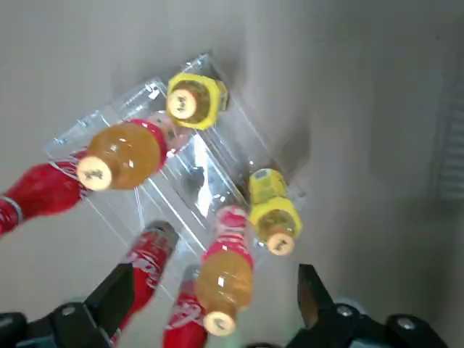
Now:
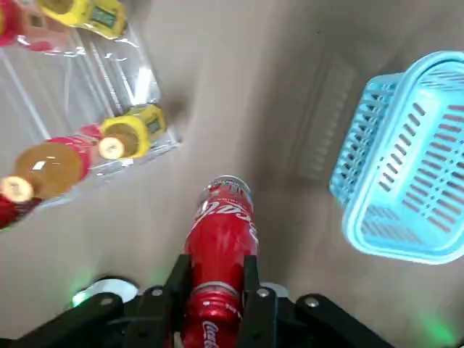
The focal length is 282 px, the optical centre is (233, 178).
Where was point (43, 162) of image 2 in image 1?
[222, 278]
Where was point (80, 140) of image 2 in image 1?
[233, 236]
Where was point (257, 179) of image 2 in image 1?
[394, 214]
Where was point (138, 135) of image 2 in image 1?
[292, 217]
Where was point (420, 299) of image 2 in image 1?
out of view
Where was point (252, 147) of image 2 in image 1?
[382, 182]
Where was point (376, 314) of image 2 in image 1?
out of view
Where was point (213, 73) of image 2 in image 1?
[325, 118]
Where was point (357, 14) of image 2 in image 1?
out of view
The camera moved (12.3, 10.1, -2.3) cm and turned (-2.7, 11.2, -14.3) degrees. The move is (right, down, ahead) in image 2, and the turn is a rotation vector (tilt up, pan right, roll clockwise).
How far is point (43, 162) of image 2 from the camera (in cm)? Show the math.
Same point in image 1: (222, 278)
Lens distortion: small
With the camera's turn undone = (222, 278) rotated by (2.7, -11.2, 14.3) degrees = (143, 254)
Parallax in x = 143 - 43 = 100 px
Pixels from centre = 143 - 233 = -90 px
Depth = (focal length · move right - pixels from centre · move ahead) / parallax = (282 · 12.3 - (-90) · (-2.3)) / 100 = (3468.6 - 207) / 100 = 3261.6 / 100 = 32.6 cm
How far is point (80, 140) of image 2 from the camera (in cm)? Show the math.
Same point in image 1: (233, 236)
Lens distortion: small
With the camera's turn undone = (233, 236) rotated by (2.7, -11.2, 14.3) degrees = (165, 215)
Parallax in x = 165 - 80 = 85 px
Pixels from centre = 165 - 233 = -68 px
Depth = (focal length · move right - pixels from centre · move ahead) / parallax = (282 · 12.3 - (-68) · (-2.3)) / 85 = (3468.6 - 156.4) / 85 = 3312.2 / 85 = 39.0 cm
